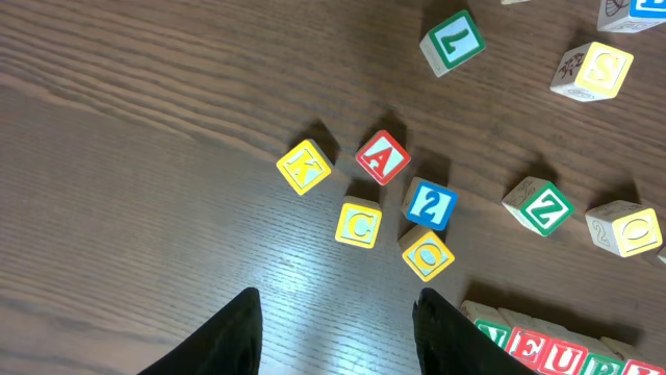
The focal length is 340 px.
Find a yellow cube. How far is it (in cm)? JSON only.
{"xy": [304, 166], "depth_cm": 24.5}
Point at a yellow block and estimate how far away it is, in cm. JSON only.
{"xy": [607, 63], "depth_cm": 22.4}
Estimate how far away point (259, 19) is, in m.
0.260
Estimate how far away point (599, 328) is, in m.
0.285
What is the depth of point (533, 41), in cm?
25.3
